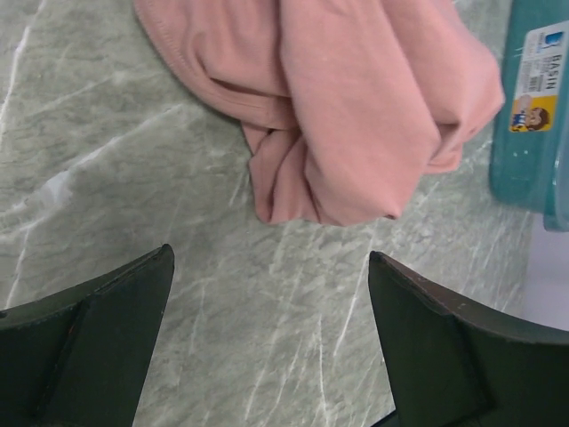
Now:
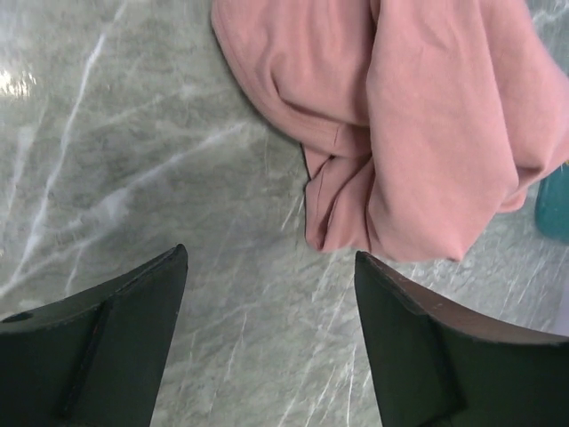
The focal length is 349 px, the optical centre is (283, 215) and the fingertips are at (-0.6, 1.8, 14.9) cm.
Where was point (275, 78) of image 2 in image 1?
[199, 57]
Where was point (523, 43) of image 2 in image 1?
[417, 4]
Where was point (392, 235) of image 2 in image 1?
[329, 197]
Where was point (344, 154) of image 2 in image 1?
[278, 126]
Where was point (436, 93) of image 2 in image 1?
[343, 56]
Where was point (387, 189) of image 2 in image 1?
[316, 152]
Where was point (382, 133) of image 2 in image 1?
[301, 98]
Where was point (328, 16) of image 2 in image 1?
out of view
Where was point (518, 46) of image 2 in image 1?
[414, 8]
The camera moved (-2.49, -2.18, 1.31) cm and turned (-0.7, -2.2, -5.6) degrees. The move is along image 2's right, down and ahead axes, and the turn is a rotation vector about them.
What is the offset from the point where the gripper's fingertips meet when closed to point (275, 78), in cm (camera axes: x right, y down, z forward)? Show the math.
In image 1: (199, 57)
Lens distortion: small
Without the rotation = (199, 57) rotated by (0.7, 2.2, 5.6) degrees = (229, 46)
Parallax in x = 229 - 275 = -46 px
Pixels from centre = 229 - 283 = -54 px
Depth = (focal length * move right - pixels from centre * move ahead) / parallax = (349 * (-2.49) - (-54) * 1.31) / (-46) = (-869.01 - (-70.74)) / (-46) = -798.27 / (-46) = 17.4 cm
Right of the camera = (x - centre x) * depth / focal length = (275 - 283) * 17.4 / 349 = -0.4 cm
Down from the camera = (y - centre y) * depth / focal length = (78 - 215) * 17.4 / 349 = -6.8 cm
From the fingertips = (right, down, depth) - fingertips = (-0.4, -6.8, 17.4) - (-0.6, 1.8, 14.9) = (0.2, -8.6, 2.5) cm
Would closing now pinch that exact spot? no
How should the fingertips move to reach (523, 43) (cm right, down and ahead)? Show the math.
In image 1: (417, 4)
Lens distortion: small
Without the rotation = (417, 4) rotated by (0.7, 2.2, 5.6) degrees = (454, 10)
Parallax in x = 454 - 523 = -69 px
Pixels from centre = 454 - 283 = 171 px
Depth = (focal length * move right - pixels from centre * move ahead) / parallax = (349 * (-2.49) - 171 * 1.31) / (-69) = (-869.01 - 224.01) / (-69) = -1093.02 / (-69) = 15.8 cm
Right of the camera: about 11.0 cm
Down from the camera: about -7.9 cm
From the fingertips = (right, down, depth) - fingertips = (11.0, -7.9, 15.8) - (-0.6, 1.8, 14.9) = (11.6, -9.7, 0.9) cm
Would closing now pinch that exact spot? no
